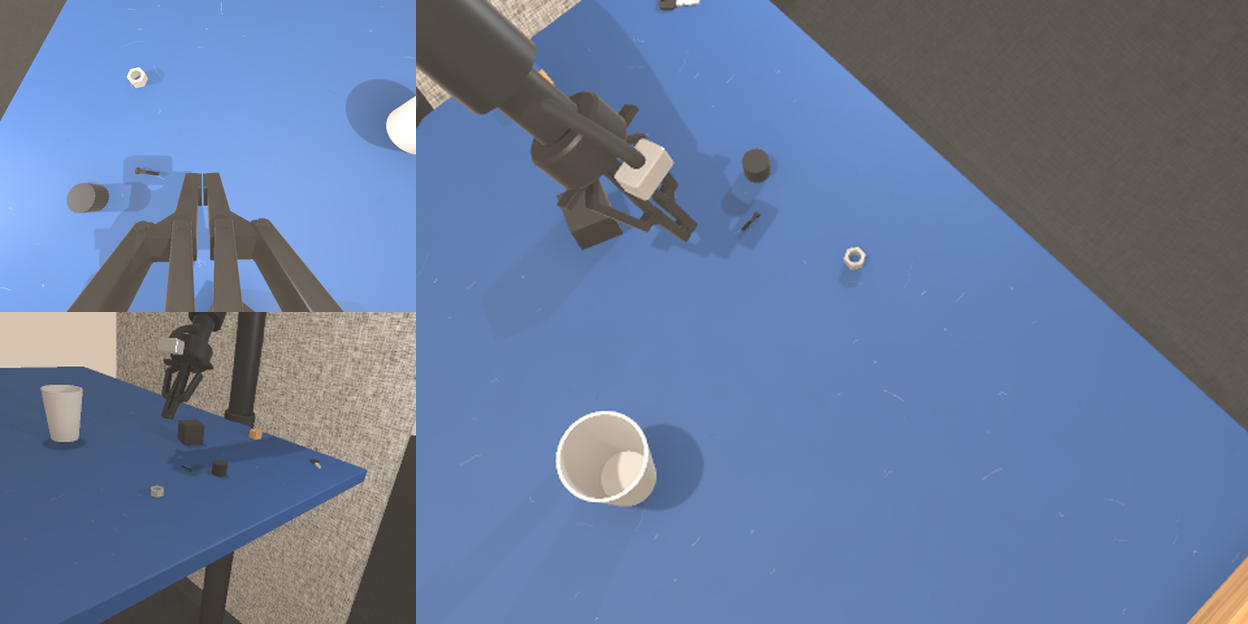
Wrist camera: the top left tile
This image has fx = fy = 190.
how far away is the nut at pixel (135, 75) from the camera in this shot
0.226 m
How far away does the bolt at pixel (145, 172) sit from the point where this was shot?
0.196 m
What's the camera depth reading for the cap at pixel (87, 197)?
0.175 m
Estimate how far from the lens the spot at (162, 53) is.
0.235 m
what is distance between the spot at (414, 114) and the nut at pixel (135, 75)
0.285 m
Estimate depth: the spot at (371, 62).
0.217 m
Let me know the depth of the spot at (379, 229).
0.176 m
